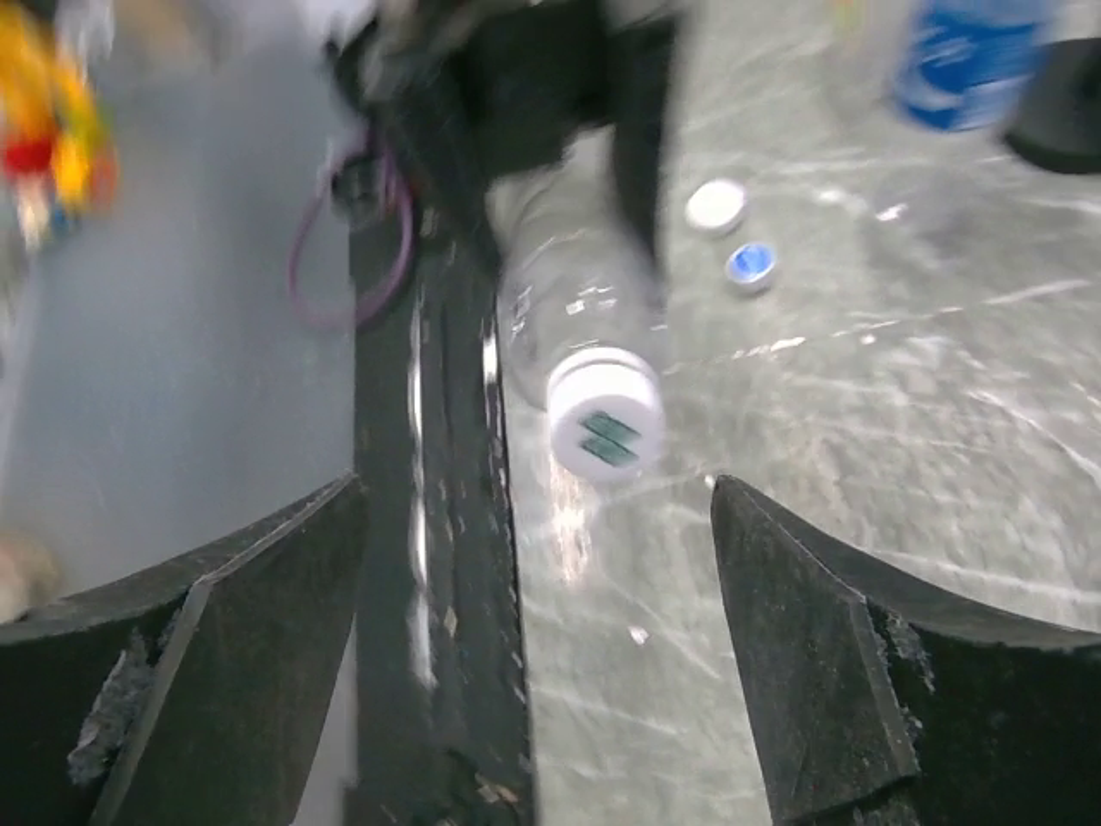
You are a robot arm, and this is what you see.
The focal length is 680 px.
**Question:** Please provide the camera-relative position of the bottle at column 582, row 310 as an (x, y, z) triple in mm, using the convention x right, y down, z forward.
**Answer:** (6, -29, 197)

